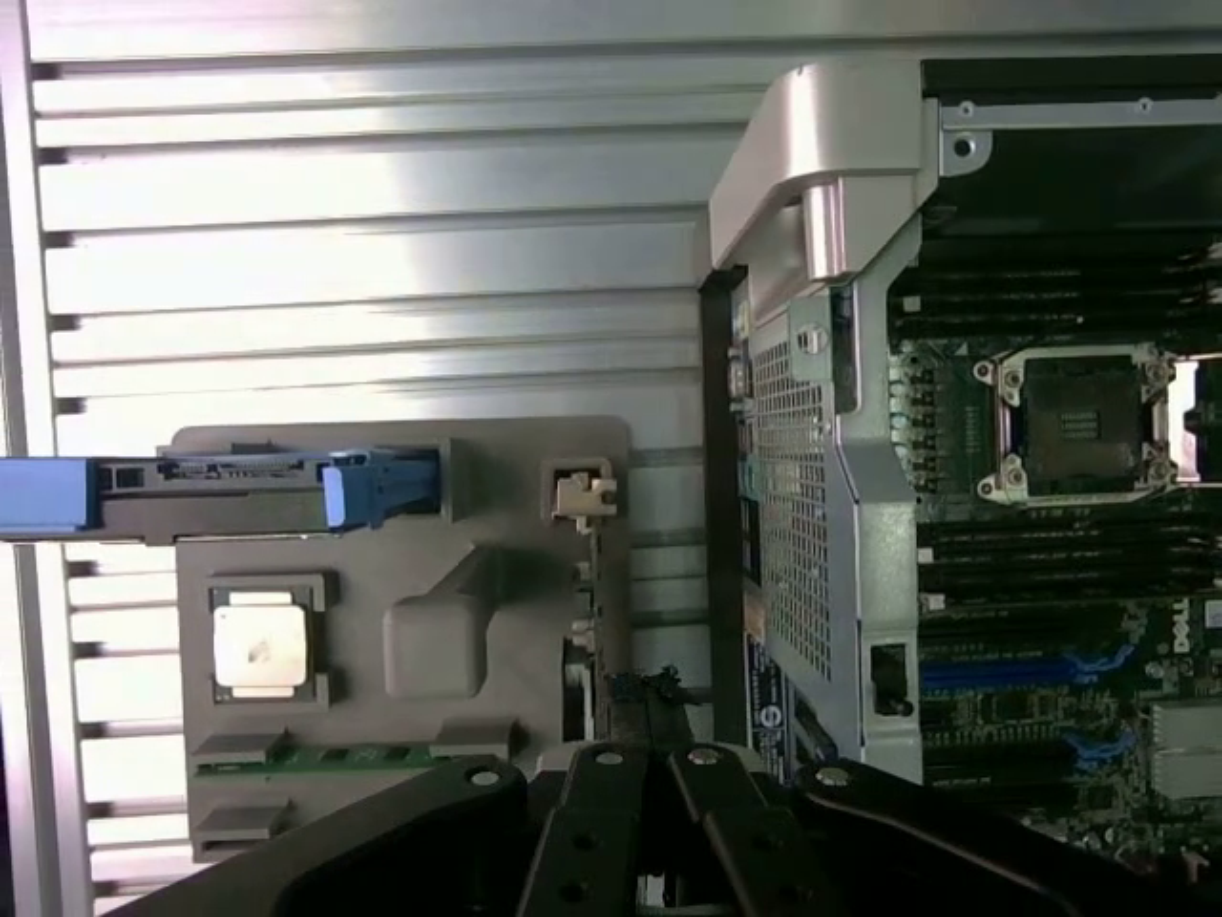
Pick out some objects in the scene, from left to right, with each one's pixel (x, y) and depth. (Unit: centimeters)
1. green RAM module: [287, 759], 34.6 cm
2. computer motherboard: [1056, 415], 35.4 cm

